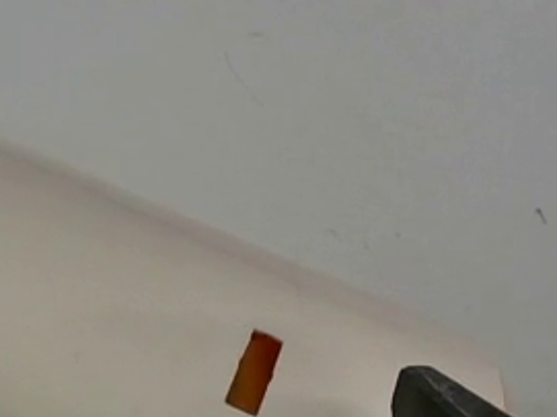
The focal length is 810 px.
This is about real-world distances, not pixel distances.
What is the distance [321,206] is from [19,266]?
0.306 meters

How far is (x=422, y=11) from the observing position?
525 millimetres

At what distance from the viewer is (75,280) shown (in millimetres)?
162

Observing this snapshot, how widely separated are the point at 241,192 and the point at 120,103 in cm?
8.5

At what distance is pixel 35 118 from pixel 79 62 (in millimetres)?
43

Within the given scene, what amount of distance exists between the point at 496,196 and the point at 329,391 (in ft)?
1.120

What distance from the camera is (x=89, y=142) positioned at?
441 mm

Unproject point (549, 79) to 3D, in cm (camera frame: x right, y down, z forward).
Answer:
(16.6, -7.8, 52.6)

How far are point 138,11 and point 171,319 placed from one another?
351 mm

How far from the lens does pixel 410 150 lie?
1.586 feet

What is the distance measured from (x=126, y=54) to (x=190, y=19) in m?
0.045

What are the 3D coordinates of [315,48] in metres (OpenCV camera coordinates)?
(0.021, -0.094, 0.498)

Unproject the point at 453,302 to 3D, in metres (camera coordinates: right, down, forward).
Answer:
(0.095, 0.053, 0.451)

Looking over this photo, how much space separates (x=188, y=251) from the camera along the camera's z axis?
0.186m

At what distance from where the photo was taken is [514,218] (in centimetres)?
48.0

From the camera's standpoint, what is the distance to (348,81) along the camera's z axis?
49.3 cm

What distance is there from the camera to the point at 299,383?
0.540ft

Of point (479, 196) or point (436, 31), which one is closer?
point (479, 196)

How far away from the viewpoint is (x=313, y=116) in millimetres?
479
